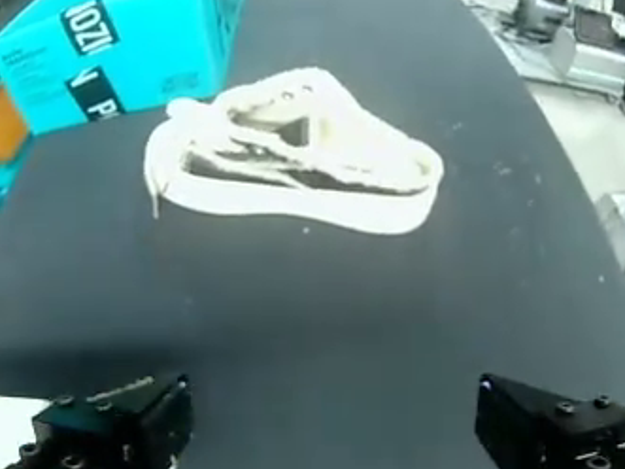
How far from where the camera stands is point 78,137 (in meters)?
0.43

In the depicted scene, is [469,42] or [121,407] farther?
[469,42]

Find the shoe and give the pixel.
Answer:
(293,157)

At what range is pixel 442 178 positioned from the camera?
369 millimetres

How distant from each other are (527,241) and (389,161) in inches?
5.72

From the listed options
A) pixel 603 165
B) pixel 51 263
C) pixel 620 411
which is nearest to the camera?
pixel 620 411

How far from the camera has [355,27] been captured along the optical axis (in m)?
0.56

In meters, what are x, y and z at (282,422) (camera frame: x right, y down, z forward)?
(-0.021, 0.126, 0.247)

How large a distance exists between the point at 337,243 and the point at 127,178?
9.02 inches

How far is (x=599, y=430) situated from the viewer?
2.27 inches

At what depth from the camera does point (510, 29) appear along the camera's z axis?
2.01 meters

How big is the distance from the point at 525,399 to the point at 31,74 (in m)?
0.54

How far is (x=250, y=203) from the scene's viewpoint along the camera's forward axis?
13.90 inches

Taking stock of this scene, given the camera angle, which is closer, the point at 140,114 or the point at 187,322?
the point at 187,322

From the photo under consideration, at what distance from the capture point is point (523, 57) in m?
1.80

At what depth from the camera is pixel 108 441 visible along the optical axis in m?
0.06

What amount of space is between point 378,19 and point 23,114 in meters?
0.55

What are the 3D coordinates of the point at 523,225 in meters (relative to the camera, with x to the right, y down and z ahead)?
(0.195, -0.009, 0.335)
